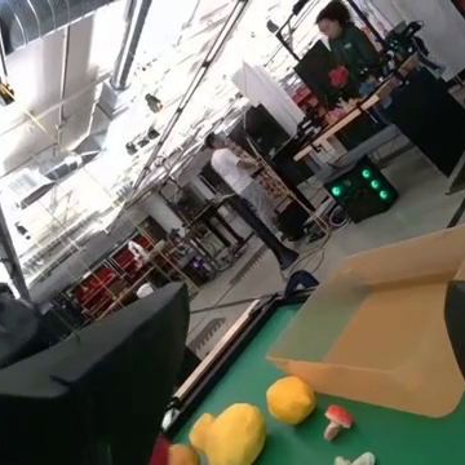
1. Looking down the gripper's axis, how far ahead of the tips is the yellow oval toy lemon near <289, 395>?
roughly 287 millimeters
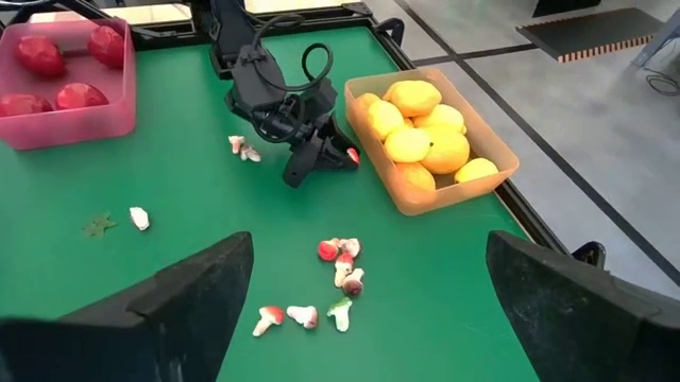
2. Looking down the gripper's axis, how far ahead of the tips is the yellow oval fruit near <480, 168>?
roughly 391 millimeters
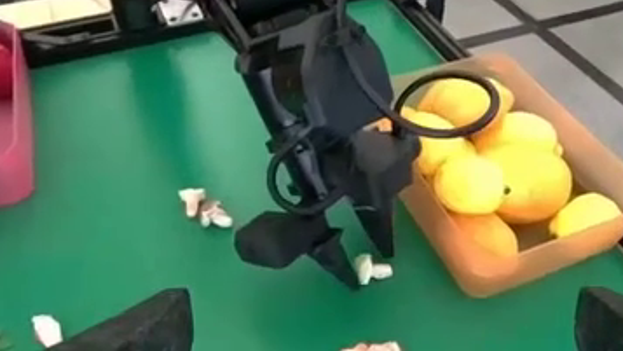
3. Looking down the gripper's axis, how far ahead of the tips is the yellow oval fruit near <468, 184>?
roughly 365 millimeters
